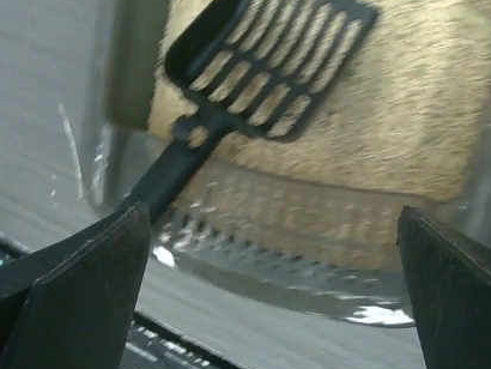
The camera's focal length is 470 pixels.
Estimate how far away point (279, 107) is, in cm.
30.0
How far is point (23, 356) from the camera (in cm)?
7.7
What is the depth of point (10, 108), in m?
0.399
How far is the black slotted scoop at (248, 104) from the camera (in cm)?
29.5
